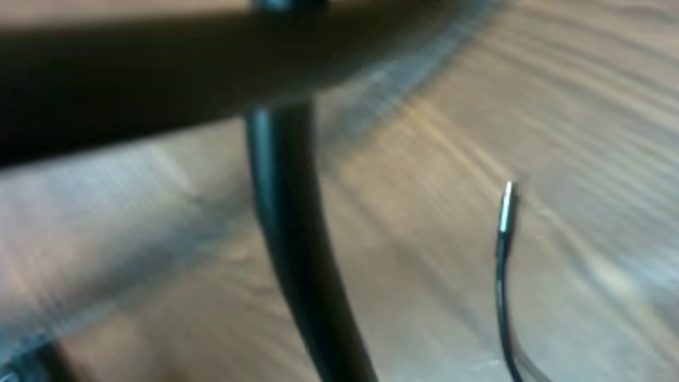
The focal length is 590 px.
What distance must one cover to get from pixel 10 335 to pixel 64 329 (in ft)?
0.269

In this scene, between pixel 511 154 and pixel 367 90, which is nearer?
pixel 511 154

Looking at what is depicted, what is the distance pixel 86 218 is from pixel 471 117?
14.17 inches

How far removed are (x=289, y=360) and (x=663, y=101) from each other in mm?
281

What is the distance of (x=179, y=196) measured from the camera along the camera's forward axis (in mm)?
481

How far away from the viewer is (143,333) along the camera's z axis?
1.592 feet

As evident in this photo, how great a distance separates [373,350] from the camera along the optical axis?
1.204 feet

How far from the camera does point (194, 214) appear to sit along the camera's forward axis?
469 mm

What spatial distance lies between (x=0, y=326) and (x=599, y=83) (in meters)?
0.574

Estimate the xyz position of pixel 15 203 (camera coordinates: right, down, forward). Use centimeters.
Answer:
(-30.7, 1.3, 60.8)

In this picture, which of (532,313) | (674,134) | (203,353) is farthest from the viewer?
(203,353)

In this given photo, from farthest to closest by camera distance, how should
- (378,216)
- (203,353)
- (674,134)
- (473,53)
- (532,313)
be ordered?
(203,353) → (378,216) → (473,53) → (532,313) → (674,134)

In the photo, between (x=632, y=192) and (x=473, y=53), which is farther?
(x=473, y=53)

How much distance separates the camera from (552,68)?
32.5 cm

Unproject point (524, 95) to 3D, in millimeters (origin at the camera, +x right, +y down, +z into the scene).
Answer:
(107, -55, 332)

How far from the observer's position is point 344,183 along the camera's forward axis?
0.394 m

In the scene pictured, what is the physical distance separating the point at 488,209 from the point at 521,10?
11.8 centimetres

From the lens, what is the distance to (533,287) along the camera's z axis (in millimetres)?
315

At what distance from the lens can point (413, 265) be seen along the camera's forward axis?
0.358 meters

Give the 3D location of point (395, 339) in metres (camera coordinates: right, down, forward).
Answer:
(0.035, 0.091, 0.359)

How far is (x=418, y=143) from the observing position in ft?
1.203

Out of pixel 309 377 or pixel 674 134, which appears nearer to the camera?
pixel 674 134

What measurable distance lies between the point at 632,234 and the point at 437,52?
6.35 inches
